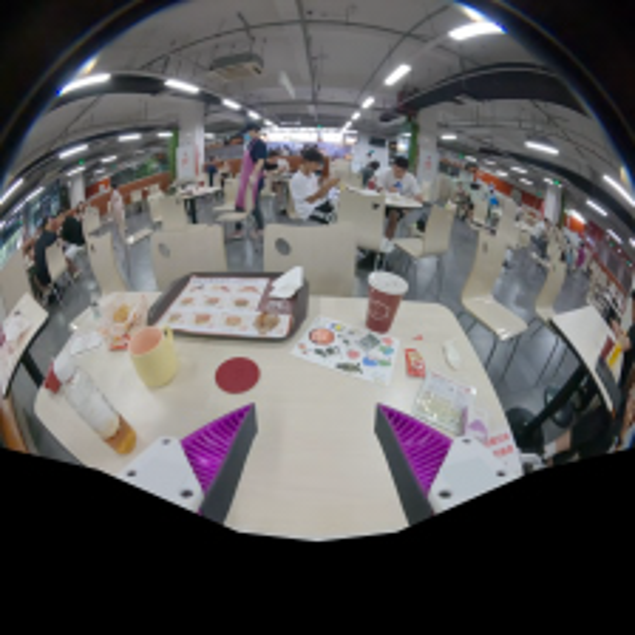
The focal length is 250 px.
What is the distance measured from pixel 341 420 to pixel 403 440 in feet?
1.01

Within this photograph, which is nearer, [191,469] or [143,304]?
[191,469]

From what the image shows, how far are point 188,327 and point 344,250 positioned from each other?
0.63m

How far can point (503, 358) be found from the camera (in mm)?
1610

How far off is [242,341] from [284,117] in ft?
26.73

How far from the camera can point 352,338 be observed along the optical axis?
559 mm

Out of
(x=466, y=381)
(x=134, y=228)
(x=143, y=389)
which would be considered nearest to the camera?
(x=143, y=389)

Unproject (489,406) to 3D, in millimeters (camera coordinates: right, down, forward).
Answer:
(356, 187, 397)

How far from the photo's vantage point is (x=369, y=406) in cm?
41.6

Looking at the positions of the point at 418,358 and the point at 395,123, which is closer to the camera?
the point at 418,358

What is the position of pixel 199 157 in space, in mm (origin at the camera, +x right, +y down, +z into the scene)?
(-3375, -4559, 5364)

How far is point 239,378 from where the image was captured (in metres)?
0.45

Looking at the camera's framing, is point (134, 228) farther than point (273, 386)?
Yes

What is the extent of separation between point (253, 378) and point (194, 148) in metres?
7.43

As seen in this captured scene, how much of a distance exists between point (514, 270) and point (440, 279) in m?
2.57

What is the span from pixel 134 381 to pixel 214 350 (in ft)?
0.67

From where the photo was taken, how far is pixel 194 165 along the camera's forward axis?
533.3 centimetres

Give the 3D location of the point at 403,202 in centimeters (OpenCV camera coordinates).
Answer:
(83.6, -110.7, 212.4)

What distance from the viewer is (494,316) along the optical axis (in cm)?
121.6

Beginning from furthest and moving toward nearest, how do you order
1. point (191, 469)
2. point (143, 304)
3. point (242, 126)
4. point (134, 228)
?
point (242, 126)
point (134, 228)
point (143, 304)
point (191, 469)

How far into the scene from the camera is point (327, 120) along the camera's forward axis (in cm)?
582.5

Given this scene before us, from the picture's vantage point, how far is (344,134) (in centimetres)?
609.9

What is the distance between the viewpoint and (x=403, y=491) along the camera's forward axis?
82mm
